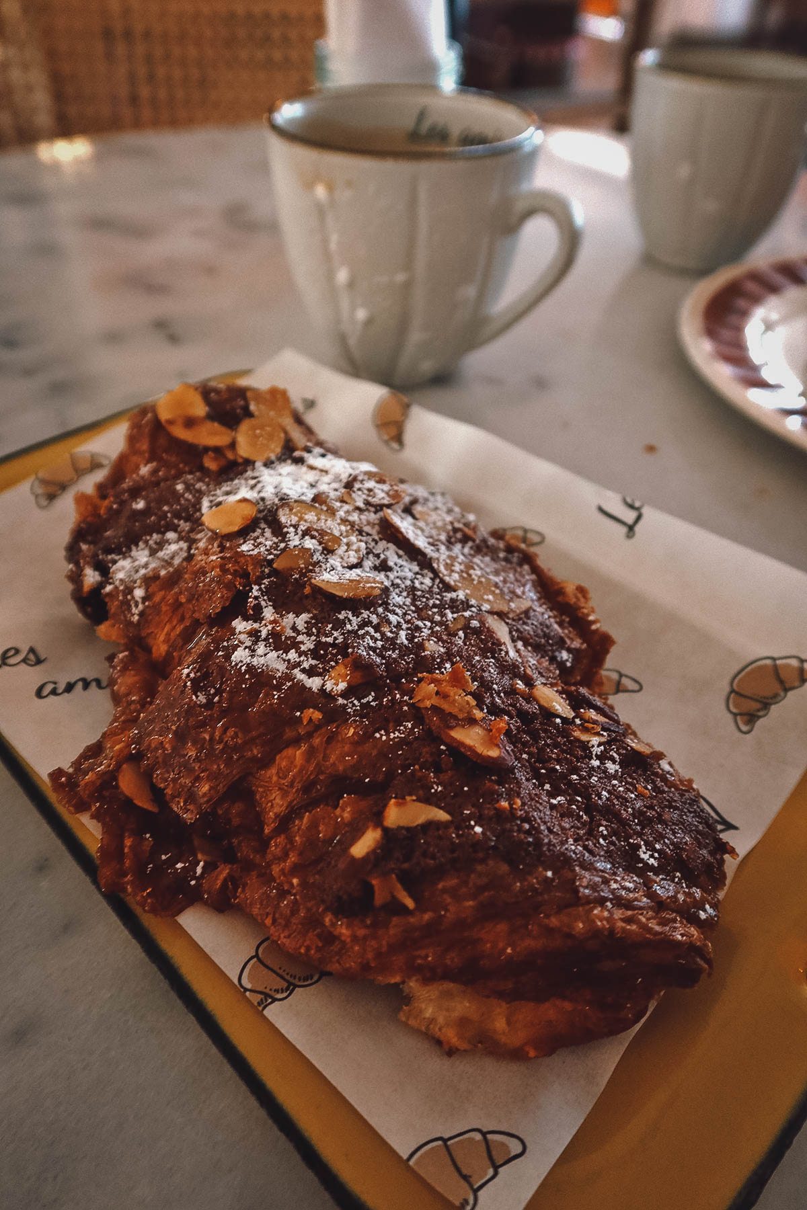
wondering how long the mug handle is
(in cm) Number only. -> 5.4
The croissant at x=375, y=738: how wide? (in cm) Number only. -> 9.7
Whats the length of the sliced almond at x=471, y=582
(in cm) Number only. -> 2.0
Next: overall length of the mug rim at x=411, y=154. (in cm) Number only. -> 7.8
In the actual world, the mug handle at x=555, y=265 is how far from the croissant at x=375, y=738? (in cm) Number only. -> 19.4
How far into the scene is the mug rim at x=411, y=154, counting from the camera? (in cm) Number only. -> 27.0
